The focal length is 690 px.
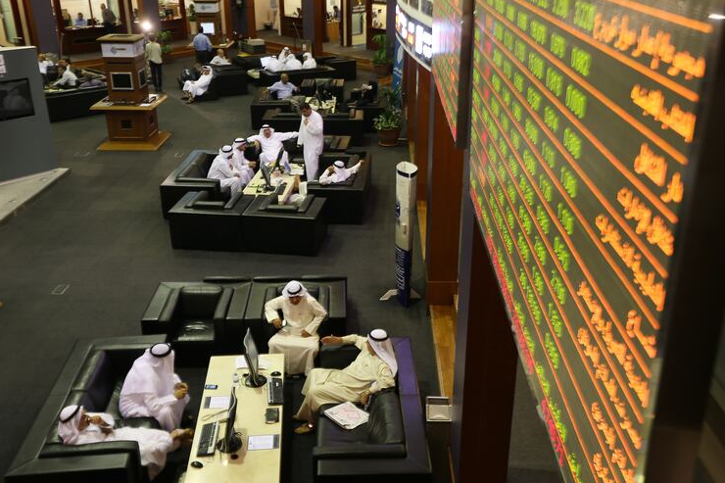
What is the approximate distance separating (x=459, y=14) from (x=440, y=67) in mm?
1442

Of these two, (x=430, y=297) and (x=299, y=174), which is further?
(x=299, y=174)

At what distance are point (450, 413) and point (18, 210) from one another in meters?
8.64

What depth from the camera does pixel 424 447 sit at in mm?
5564

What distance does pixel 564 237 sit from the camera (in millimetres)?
1709

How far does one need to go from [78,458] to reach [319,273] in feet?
14.5

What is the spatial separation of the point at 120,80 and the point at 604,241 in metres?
14.4

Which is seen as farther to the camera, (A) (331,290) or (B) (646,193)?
(A) (331,290)

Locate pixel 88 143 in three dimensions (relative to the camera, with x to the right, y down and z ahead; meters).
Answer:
(-5.86, -2.10, 14.85)

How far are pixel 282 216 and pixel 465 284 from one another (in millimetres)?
5131

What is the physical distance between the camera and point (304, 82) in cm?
1780

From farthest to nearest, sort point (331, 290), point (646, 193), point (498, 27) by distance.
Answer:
point (331, 290), point (498, 27), point (646, 193)

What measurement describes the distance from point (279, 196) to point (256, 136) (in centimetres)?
267

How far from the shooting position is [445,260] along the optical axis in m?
8.38

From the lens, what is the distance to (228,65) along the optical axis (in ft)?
66.4

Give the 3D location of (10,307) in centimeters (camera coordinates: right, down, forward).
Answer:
(-435, 81, 857)

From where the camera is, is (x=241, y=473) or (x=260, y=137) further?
(x=260, y=137)

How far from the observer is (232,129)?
15.9 m

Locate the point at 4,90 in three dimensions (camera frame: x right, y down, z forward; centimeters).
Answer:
(-622, -262, 1207)

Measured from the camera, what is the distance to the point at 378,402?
6189 millimetres

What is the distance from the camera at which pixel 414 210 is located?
8383 mm

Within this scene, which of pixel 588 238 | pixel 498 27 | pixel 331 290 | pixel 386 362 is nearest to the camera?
pixel 588 238

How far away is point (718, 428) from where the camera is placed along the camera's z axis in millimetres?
1398
